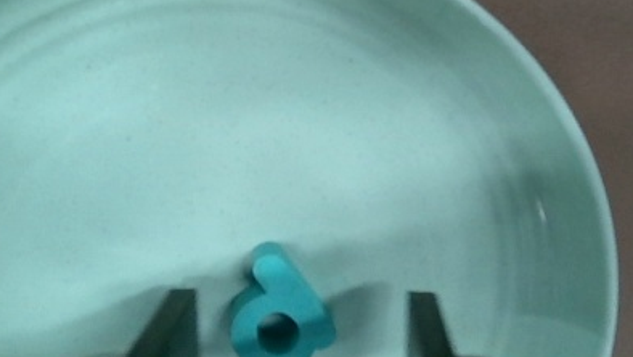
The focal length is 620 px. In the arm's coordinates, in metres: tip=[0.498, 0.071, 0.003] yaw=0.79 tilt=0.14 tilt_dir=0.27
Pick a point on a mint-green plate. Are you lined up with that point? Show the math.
Mint-green plate: at (119, 100)
Where the gripper would land: (305, 325)
Error right in the image: about -0.043 m
Error up in the image: about 0.062 m
Image right, in the arm's axes = (cos(yaw), sin(yaw)) = (cos(0.79), sin(0.79)) = (0.704, 0.710)
Image up, in the arm's axes = (-sin(yaw), cos(yaw)) = (-0.710, 0.704)
Move = error right * image right + error up * image up = -0.043 * (0.704, 0.710) + 0.062 * (-0.710, 0.704) = (-0.074, 0.013) m
New position = tip + move = (0.498, 0.071) + (-0.074, 0.013) = (0.424, 0.084) m
Distance to move = sqrt((-0.074)^2 + 0.013^2) = 0.075 m
Lined up (within 0.02 m)? 0.075 >= 0.02, so no
